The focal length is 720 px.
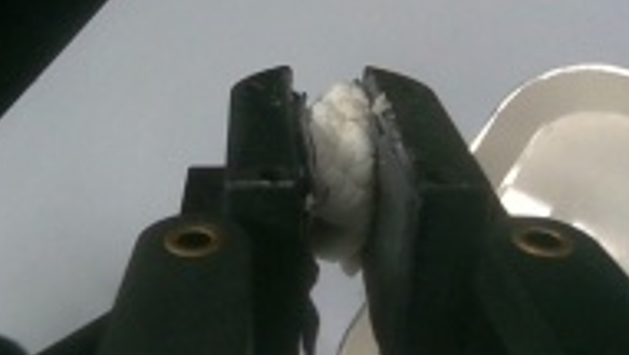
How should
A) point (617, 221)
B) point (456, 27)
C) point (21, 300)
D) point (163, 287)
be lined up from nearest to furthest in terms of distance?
point (163, 287), point (617, 221), point (456, 27), point (21, 300)

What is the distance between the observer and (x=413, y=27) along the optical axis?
33.3 cm

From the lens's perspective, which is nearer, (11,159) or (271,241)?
(271,241)

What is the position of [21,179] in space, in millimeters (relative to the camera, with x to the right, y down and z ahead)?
(-173, 1, 413)

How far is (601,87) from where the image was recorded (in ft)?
0.832

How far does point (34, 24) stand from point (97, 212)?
470mm

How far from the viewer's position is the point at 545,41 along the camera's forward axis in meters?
0.294

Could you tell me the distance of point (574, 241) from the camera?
0.075 meters

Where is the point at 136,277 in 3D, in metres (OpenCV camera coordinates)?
(-0.016, 0.009, 0.066)

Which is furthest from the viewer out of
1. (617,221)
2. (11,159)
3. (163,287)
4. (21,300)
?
(11,159)

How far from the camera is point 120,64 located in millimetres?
430

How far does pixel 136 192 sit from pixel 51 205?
0.201 feet

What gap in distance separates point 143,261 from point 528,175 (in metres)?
0.216

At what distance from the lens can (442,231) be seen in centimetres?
7.9

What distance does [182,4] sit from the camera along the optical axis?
0.435m

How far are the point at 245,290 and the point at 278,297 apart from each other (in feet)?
0.060

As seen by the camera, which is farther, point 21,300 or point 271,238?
point 21,300

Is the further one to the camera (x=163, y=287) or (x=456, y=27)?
(x=456, y=27)

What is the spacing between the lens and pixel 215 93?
373 millimetres

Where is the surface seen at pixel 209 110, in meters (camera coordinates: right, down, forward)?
(-0.055, -0.035, 0.368)

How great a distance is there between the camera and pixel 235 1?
1.346ft

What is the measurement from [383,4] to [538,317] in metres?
0.303

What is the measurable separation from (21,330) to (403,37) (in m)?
0.230
